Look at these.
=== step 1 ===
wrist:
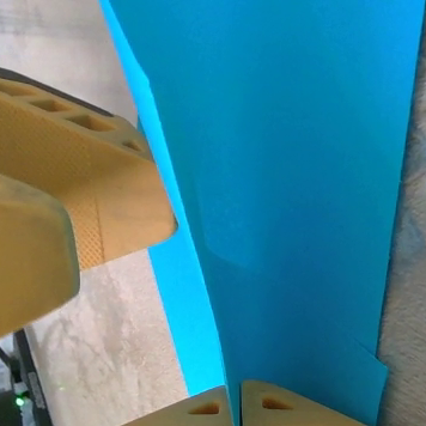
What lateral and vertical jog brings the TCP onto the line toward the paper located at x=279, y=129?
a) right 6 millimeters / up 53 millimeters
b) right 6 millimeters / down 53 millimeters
a

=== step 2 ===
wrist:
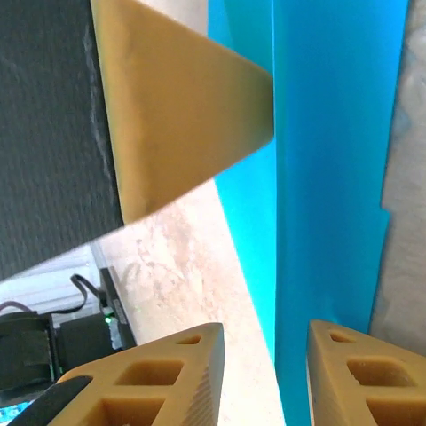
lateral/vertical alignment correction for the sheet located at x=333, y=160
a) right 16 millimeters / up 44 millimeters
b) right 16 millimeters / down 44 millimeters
a

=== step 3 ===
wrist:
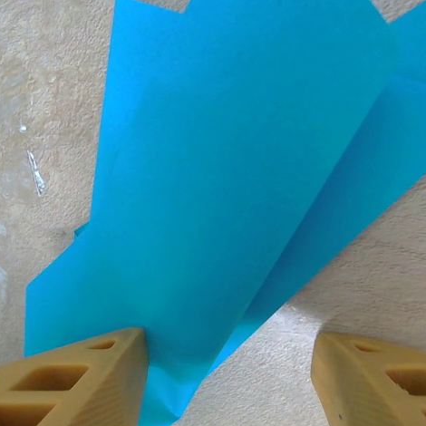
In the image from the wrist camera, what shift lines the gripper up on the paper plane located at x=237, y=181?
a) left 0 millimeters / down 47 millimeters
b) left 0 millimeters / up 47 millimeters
b

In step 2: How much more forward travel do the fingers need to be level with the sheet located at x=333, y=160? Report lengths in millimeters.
16 millimeters

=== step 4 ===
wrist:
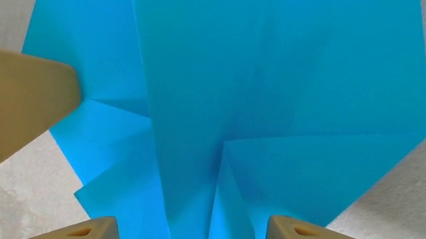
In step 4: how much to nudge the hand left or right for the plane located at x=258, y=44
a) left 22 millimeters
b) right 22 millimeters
b

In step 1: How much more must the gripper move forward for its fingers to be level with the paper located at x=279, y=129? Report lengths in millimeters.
7 millimeters

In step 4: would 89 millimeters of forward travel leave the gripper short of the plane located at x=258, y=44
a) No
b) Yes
a

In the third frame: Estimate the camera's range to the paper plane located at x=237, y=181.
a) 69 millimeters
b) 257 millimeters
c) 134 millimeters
a

